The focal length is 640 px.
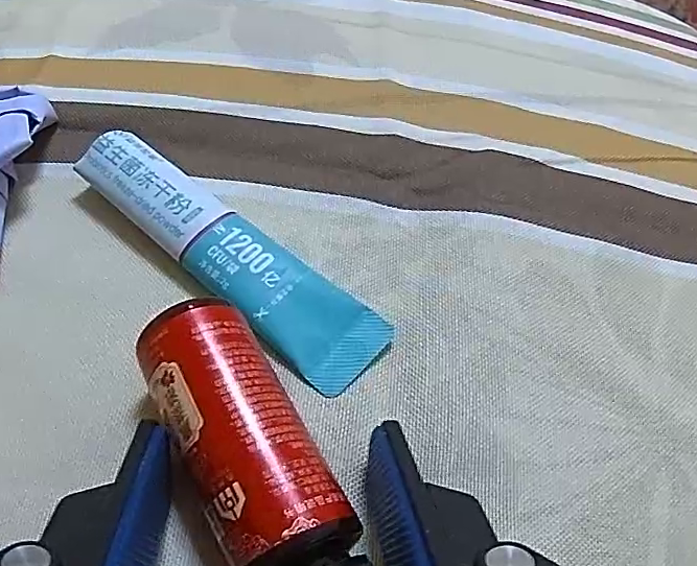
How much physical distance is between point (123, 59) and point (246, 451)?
0.553 feet

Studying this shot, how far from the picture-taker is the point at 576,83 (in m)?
0.232

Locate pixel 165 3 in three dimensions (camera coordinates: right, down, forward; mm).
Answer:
(-74, -118, 245)

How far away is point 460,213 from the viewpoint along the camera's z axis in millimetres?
175

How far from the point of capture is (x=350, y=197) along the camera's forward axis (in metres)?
0.174

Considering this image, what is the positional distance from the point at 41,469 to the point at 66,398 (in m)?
0.017

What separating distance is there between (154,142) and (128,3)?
10.5 centimetres

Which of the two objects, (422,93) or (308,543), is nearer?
(308,543)

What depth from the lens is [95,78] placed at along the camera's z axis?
20.4cm

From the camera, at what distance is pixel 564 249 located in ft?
0.561

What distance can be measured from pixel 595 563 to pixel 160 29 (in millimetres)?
228

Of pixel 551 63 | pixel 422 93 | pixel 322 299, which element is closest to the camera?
pixel 322 299

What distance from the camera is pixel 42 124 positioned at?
6.85 inches

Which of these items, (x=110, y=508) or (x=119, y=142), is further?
(x=119, y=142)

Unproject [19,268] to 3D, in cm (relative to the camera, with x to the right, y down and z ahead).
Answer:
(-8.3, -0.4, 14.8)

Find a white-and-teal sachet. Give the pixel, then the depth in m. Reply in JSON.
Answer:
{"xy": [229, 256], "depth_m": 0.146}

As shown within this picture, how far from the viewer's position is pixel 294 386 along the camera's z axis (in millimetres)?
135

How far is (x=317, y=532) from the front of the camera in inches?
3.84
